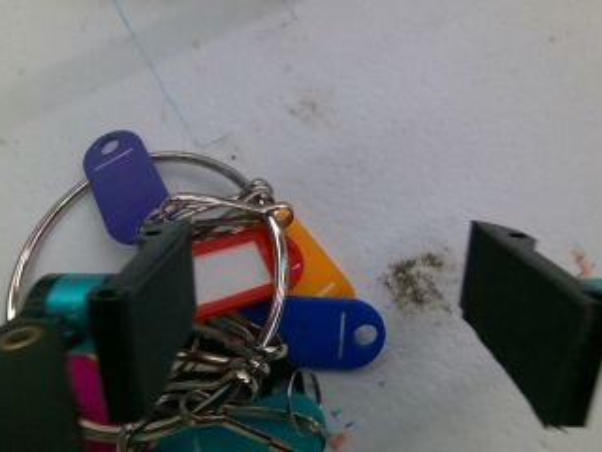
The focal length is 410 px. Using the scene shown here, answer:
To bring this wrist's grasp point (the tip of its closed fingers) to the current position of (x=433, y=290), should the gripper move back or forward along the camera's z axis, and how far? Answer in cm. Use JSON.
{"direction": "forward", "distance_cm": 2.0}

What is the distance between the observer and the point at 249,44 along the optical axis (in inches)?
6.40

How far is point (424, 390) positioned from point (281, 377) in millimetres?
44

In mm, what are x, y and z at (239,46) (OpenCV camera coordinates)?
(-25, -72, 162)

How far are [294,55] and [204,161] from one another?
0.058 m

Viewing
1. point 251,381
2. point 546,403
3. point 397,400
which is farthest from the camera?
point 397,400

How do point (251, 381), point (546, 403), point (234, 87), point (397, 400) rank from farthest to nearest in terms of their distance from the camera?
point (234, 87), point (397, 400), point (251, 381), point (546, 403)

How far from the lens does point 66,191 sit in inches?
5.52

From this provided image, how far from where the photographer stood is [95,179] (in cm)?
12.9

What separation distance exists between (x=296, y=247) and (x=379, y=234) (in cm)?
3.1

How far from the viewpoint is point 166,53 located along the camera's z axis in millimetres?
160

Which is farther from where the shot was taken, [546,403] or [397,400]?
[397,400]

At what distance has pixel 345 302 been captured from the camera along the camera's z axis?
0.120m

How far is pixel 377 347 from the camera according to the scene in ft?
0.401

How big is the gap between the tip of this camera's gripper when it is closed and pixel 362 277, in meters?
0.026

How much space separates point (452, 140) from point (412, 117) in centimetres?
1.7

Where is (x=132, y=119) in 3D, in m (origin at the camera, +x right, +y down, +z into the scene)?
(-0.063, -0.040, 0.150)

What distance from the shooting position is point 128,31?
0.535ft

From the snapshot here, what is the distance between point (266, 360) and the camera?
0.103 meters

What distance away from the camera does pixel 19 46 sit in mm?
159

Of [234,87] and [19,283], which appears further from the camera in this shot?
[234,87]

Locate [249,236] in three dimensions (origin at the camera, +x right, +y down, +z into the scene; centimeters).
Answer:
(-1.6, 0.3, 12.3)

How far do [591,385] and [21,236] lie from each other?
0.158m

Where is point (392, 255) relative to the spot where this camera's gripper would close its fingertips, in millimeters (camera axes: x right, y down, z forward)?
(24, 2, 23)

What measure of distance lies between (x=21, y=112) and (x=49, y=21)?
43 millimetres

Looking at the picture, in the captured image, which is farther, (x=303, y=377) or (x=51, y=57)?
(x=51, y=57)

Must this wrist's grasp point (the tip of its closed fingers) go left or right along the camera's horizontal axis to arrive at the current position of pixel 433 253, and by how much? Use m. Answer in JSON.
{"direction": "right", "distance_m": 0.038}
